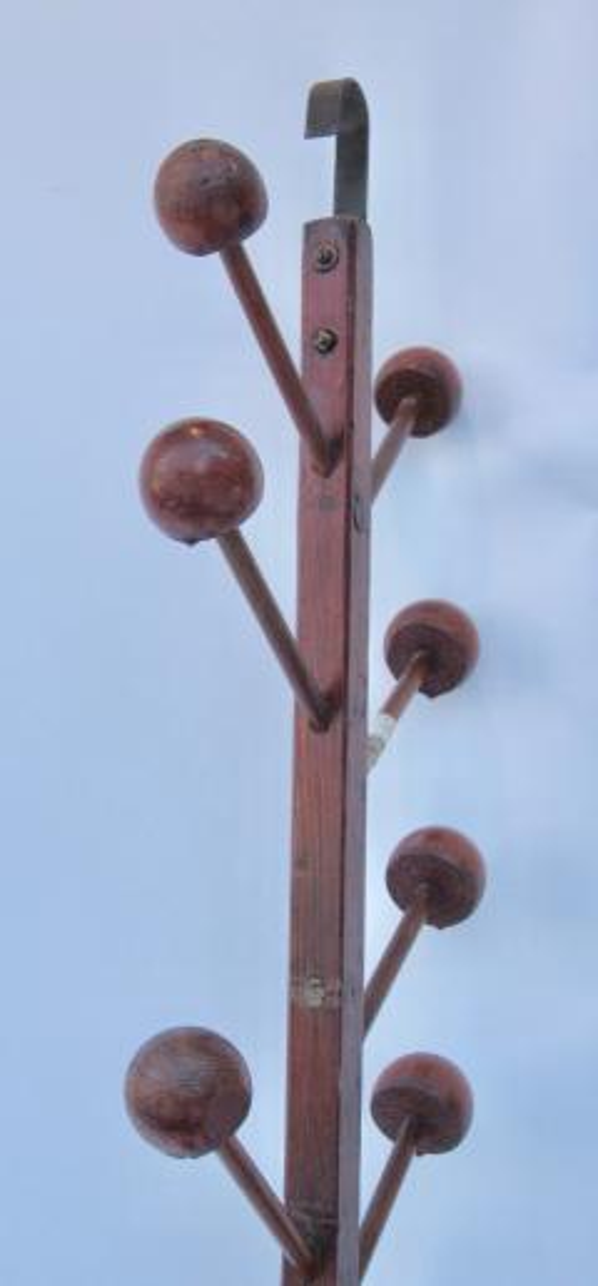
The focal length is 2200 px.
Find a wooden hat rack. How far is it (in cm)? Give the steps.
Pixel: (325, 709)
Opposite edges: (315, 90), (335, 1277)
Size in the image = √((335 − 315)² + (1277 − 90)²) = 1187 px
True size ≈ 49.9 cm
Depth = focal length × true size ÷ size in the image = 2200 × 49.9 ÷ 1187 = 92.5 cm
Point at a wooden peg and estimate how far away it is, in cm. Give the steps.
Pixel: (215, 507)
Opposite edges: (173, 424), (325, 726)
Size in the image = √((325 − 173)² + (726 − 424)²) = 338 px
True size ≈ 12.6 cm
Depth = focal length × true size ÷ size in the image = 2200 × 12.6 ÷ 338 = 82.0 cm
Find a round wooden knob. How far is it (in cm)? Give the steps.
Pixel: (188, 1090)
Opposite edges: (178, 1155), (198, 1028)
Size in the image = √((198 − 178)² + (1155 − 1028)²) = 129 px
True size ≈ 4.7 cm
Depth = focal length × true size ÷ size in the image = 2200 × 4.7 ÷ 129 = 80.2 cm
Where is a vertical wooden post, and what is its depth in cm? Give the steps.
Pixel: (335, 763)
Opposite edges: (320, 1279), (342, 218)
Size in the image = √((342 − 320)² + (1279 − 218)²) = 1061 px
True size ≈ 44.7 cm
Depth = focal length × true size ÷ size in the image = 2200 × 44.7 ÷ 1061 = 92.7 cm
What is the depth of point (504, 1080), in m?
1.082
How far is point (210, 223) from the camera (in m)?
0.831
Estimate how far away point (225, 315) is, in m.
1.156
